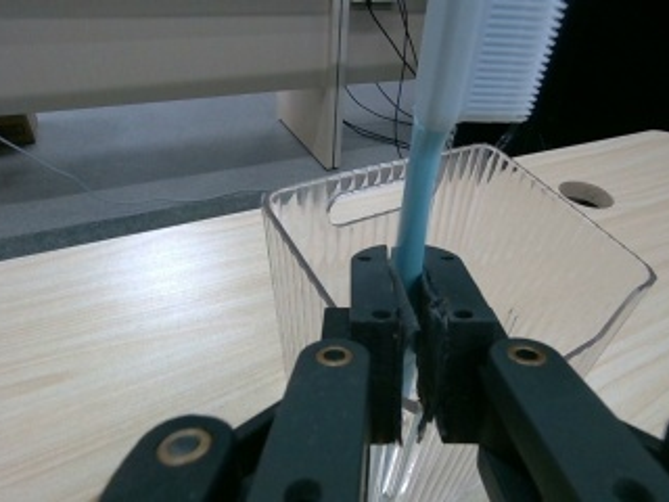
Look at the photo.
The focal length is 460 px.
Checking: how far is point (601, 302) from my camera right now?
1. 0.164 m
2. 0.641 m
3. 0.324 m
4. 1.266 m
1.
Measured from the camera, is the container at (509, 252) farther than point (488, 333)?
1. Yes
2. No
1.
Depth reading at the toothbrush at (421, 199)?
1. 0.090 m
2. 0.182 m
1.
